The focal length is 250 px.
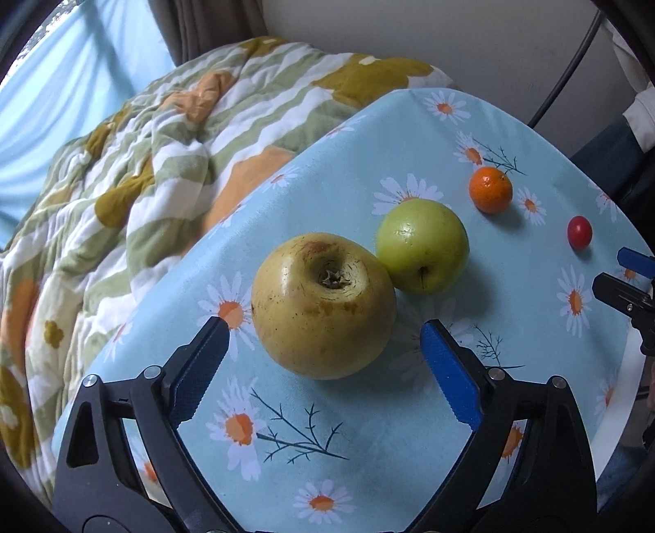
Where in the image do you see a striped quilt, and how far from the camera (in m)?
(163, 143), 0.410 m

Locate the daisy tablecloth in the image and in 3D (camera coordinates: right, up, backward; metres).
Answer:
(368, 430), at (0.025, -0.105, -0.119)

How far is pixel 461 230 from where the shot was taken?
0.393ft

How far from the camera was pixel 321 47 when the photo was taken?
2.478 feet

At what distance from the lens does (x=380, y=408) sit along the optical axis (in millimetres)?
124

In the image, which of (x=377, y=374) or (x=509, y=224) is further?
(x=509, y=224)

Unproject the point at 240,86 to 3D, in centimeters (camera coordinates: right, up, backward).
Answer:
(-23.1, 44.4, -54.9)

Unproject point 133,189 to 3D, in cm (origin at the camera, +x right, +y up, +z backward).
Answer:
(-38.6, 12.2, -38.6)

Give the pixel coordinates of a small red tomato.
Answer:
(579, 231)

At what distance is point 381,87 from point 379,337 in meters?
0.445

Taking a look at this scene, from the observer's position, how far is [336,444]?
116 mm

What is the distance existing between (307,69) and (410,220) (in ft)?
2.001

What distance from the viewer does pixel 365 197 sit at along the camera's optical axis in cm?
18.1

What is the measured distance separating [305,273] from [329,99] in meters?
0.433

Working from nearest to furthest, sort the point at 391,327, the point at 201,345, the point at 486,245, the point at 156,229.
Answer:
the point at 201,345, the point at 391,327, the point at 486,245, the point at 156,229

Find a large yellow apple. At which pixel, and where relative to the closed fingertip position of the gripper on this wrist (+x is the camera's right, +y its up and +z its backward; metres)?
(323, 305), offset (-0.001, 0.015, 0.040)

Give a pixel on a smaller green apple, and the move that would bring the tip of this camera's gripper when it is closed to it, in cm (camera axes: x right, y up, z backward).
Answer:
(422, 245), offset (4.6, 3.7, 1.6)

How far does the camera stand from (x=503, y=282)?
0.492ft

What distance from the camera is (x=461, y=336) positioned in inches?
5.44

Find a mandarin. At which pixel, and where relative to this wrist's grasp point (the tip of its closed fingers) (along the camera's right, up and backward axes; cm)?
[491,190], offset (12.0, 7.9, -2.1)

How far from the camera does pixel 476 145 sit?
20.4cm

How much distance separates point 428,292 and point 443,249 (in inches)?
1.08

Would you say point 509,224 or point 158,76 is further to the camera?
point 158,76
